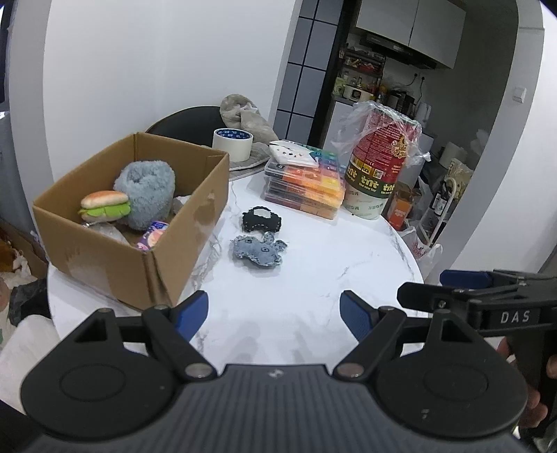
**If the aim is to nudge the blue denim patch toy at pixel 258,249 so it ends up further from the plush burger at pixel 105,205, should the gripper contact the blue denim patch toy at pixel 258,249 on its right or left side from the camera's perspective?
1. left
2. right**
1

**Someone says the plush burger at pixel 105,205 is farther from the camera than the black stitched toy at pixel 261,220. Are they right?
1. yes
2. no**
2

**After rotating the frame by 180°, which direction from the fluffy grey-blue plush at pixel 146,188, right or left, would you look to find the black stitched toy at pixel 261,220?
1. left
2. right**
1

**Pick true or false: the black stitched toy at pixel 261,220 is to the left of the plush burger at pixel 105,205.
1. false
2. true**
1

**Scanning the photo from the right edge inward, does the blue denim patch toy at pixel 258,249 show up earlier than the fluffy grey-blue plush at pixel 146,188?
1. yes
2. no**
1

